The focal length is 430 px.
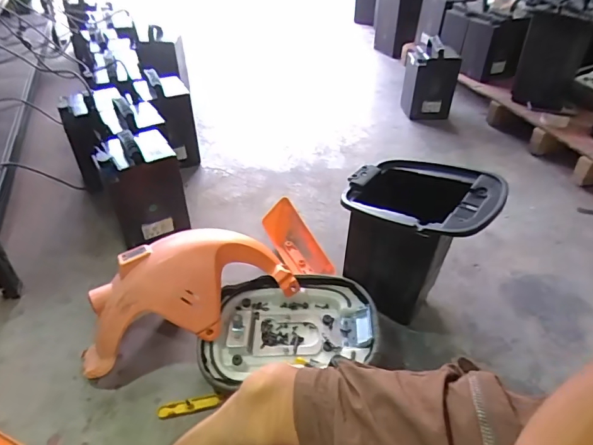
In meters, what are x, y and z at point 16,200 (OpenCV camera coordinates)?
(-0.735, -0.057, 1.162)

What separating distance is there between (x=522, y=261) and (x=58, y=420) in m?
1.148

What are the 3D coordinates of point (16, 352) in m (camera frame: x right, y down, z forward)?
(-0.581, 0.269, 0.918)

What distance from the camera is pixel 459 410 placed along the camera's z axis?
38.4 cm

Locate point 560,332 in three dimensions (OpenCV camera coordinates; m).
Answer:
(0.619, 0.258, 0.974)

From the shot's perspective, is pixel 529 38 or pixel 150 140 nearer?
pixel 150 140

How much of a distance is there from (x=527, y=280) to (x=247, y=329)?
75.6 centimetres

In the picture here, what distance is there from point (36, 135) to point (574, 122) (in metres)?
2.021

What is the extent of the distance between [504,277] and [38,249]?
1.234 m

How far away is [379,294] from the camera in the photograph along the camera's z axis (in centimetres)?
93.8

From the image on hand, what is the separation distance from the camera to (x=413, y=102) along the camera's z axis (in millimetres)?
1982

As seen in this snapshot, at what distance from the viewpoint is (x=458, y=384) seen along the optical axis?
1.381 ft

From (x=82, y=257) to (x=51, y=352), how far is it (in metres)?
0.281

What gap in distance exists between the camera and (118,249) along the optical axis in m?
1.135

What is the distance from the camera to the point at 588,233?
4.256 feet

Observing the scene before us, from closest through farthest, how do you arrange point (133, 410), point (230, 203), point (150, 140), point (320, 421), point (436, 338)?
point (320, 421) → point (133, 410) → point (436, 338) → point (150, 140) → point (230, 203)

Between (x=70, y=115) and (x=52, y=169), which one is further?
(x=52, y=169)

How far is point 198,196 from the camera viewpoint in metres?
1.305

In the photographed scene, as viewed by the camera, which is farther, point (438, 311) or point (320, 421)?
point (438, 311)

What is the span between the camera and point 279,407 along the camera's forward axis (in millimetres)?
425

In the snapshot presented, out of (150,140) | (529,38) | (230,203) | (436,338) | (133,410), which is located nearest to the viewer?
(133,410)

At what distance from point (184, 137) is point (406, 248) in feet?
2.822

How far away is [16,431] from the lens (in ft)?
2.593
